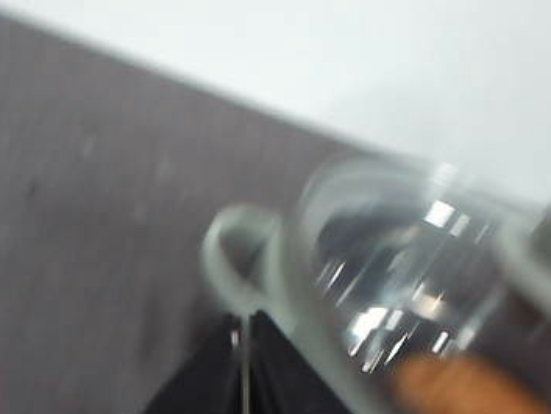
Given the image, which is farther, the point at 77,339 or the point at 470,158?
the point at 470,158

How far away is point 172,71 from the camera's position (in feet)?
2.508

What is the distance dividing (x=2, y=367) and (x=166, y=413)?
1.043ft

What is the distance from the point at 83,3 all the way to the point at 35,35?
6.0 cm

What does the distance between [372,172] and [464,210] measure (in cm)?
7.0

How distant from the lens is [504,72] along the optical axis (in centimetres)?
81.8

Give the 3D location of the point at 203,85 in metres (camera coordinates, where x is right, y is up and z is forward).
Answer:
(-0.080, 0.135, 0.777)

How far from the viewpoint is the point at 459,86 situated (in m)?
0.821

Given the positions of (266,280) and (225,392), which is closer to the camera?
(225,392)

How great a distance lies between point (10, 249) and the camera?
43.5cm

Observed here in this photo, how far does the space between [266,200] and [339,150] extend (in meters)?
0.197

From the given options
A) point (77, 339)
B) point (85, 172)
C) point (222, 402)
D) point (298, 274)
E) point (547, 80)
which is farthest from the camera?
point (547, 80)

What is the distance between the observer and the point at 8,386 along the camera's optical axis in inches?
14.02

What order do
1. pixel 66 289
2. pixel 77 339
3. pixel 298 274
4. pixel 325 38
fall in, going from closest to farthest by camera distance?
1. pixel 298 274
2. pixel 77 339
3. pixel 66 289
4. pixel 325 38

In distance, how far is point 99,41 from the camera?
2.413ft

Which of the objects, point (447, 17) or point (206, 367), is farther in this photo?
point (447, 17)

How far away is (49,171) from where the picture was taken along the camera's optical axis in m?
0.519

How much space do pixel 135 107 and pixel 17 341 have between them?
32.7cm

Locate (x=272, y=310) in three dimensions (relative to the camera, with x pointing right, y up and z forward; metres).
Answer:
(-0.001, -0.042, 0.296)

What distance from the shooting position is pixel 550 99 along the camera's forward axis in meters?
0.843

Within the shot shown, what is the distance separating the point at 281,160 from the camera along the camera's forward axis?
27.81 inches

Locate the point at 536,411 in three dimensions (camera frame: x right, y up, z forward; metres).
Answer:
(0.126, -0.099, 0.358)

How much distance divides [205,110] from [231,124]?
31 millimetres
